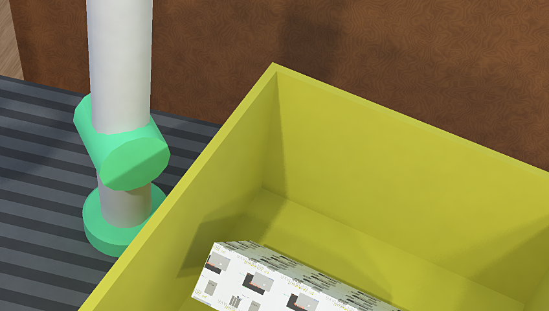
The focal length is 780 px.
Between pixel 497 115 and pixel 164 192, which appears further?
pixel 497 115

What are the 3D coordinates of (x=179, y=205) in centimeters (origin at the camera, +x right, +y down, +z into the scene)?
(-9.7, 5.1, 79.1)

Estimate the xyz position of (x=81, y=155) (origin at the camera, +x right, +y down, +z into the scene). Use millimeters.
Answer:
(-271, 0, 1097)

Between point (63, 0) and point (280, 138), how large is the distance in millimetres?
562

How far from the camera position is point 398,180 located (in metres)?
0.953

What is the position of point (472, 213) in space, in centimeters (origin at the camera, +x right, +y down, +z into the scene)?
(23.6, 6.9, 93.3)

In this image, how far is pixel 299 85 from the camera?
92.4cm

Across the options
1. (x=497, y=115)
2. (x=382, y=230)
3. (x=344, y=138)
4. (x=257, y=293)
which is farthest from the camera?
(x=497, y=115)

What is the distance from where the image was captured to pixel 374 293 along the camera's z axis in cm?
98.5

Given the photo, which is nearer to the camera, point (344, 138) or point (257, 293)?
point (257, 293)

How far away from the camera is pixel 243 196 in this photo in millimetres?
1011

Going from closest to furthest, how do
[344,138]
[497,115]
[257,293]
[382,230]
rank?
[257,293] < [344,138] < [382,230] < [497,115]

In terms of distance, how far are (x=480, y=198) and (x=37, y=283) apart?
0.542m

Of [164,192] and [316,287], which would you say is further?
[164,192]

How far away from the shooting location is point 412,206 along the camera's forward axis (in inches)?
38.25

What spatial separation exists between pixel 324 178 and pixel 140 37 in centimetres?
34.4

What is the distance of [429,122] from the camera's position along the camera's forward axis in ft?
4.484

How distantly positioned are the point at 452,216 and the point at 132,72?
426 mm

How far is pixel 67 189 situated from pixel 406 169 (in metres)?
0.455

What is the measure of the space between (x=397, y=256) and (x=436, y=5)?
406 mm

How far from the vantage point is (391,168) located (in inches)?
37.18

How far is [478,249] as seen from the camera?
3.181ft

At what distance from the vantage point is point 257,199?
3.508ft
